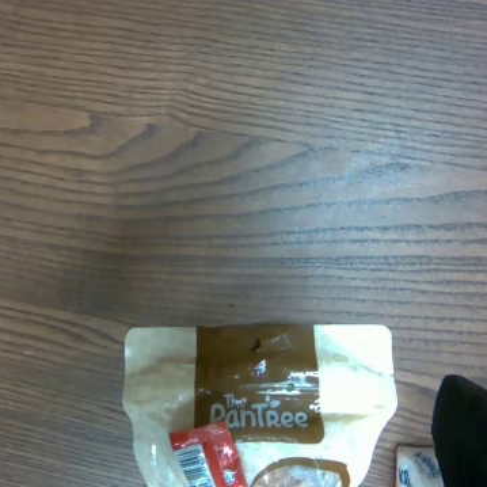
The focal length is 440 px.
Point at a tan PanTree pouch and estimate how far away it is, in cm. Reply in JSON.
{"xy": [285, 380], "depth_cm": 24.8}
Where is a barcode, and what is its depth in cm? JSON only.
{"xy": [189, 455], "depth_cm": 23.8}
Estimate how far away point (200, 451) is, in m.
0.24
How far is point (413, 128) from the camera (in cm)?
24.7
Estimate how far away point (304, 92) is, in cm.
25.2
